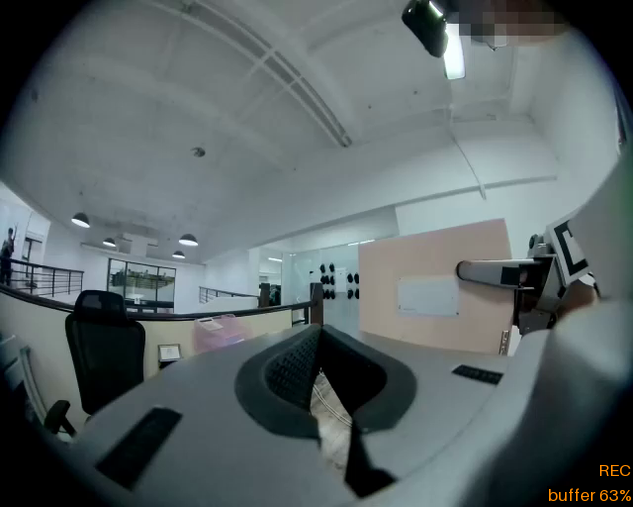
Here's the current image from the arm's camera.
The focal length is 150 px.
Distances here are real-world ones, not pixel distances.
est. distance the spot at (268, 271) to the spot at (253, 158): 11.7ft
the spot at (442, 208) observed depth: 4.5ft
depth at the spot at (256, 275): 13.2ft
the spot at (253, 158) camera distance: 8.6ft
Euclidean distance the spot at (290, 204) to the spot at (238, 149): 4.9ft
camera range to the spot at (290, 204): 8.9ft
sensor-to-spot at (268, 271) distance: 16.5ft
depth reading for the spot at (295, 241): 16.6ft
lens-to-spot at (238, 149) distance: 7.6ft
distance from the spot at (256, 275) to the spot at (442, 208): 14.1ft
